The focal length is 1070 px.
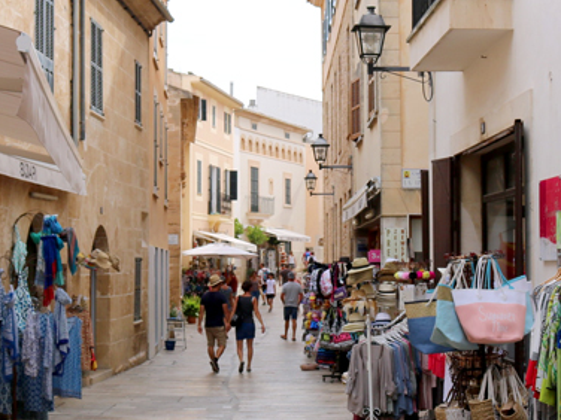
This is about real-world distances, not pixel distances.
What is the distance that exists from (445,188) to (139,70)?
34.6 ft

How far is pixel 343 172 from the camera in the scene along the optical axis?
25.9 metres

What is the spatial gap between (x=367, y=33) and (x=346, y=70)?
10.3m

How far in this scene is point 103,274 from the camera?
16678 mm

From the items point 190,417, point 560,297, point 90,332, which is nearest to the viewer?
point 560,297

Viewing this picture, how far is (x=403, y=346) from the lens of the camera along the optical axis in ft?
34.0

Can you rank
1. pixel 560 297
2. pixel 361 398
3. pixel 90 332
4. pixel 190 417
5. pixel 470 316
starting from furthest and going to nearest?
pixel 90 332 → pixel 190 417 → pixel 361 398 → pixel 470 316 → pixel 560 297

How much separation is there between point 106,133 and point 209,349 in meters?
3.97

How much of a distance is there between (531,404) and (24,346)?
609 cm

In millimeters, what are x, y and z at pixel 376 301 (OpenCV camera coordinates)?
(1156, 1106, 12898)

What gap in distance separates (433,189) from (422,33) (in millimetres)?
1972

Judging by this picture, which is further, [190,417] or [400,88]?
[400,88]

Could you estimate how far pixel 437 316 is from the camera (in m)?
7.08

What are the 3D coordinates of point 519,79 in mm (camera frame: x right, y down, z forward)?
(1862, -1016, 8393)

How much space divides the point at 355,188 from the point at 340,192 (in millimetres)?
5002

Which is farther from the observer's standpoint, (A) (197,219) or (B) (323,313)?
(A) (197,219)

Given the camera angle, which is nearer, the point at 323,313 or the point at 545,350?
the point at 545,350

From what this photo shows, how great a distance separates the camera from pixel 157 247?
22.6 metres

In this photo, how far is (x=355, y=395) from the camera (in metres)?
10.2

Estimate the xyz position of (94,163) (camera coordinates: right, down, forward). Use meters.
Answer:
(-2.79, -0.70, 15.95)

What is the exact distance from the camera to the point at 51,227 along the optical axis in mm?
12763

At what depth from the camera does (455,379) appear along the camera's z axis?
7408 mm

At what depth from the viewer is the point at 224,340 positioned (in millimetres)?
17910
